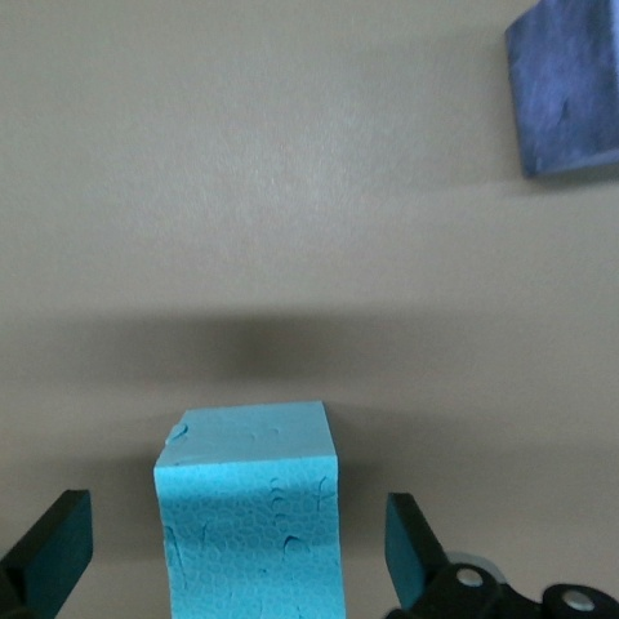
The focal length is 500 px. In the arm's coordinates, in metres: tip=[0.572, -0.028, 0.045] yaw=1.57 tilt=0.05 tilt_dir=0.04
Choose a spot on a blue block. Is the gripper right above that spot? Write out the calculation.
Blue block: at (248, 510)
Spot straight below the gripper: (240, 504)
Gap right in the image ≈ 0.003 m
Gap up in the image ≈ 0.002 m
Image right, in the arm's axes = (cos(yaw), sin(yaw)) = (cos(1.57), sin(1.57)) = (0.001, 1.000)
Image up, in the arm's axes = (-sin(yaw), cos(yaw)) = (-1.000, 0.001)
Move = gap right × image right + gap up × image up = 0.003 × (0.001, 1.000) + 0.002 × (-1.000, 0.001) = (-0.002, 0.003) m
Goal = tip + move = (0.572, -0.028) + (-0.002, 0.003) = (0.570, -0.025) m
Distance to move = √((-0.002)² + 0.003²) = 0.004 m
Lined up (within 0.02 m)? 0.004 < 0.02, so yes
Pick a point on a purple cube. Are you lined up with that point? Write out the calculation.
Purple cube: at (599, 85)
Spot straight below the gripper: (240, 504)
Gap right in the image ≈ 0.115 m
Gap up in the image ≈ 0.131 m
Image right, in the arm's axes = (cos(yaw), sin(yaw)) = (cos(1.57), sin(1.57)) = (0.001, 1.000)
Image up, in the arm's axes = (-sin(yaw), cos(yaw)) = (-1.000, 0.001)
Move = gap right × image right + gap up × image up = 0.115 × (0.001, 1.000) + 0.131 × (-1.000, 0.001) = (-0.131, 0.115) m
Goal = tip + move = (0.572, -0.028) + (-0.131, 0.115) = (0.441, 0.087) m
Distance to move = √((-0.131)² + 0.115²) = 0.174 m
Lined up (within 0.02 m)? 0.174 ≥ 0.02, so no
